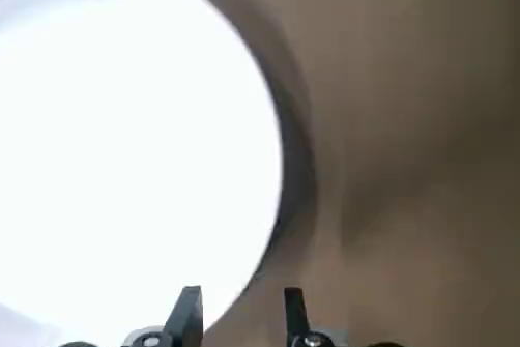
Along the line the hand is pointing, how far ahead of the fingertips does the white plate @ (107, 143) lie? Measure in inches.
1.4 in
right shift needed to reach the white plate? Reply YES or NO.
NO
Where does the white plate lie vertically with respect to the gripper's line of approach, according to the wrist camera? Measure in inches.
Up: 2.4 in
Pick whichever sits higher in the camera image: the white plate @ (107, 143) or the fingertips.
The white plate @ (107, 143)
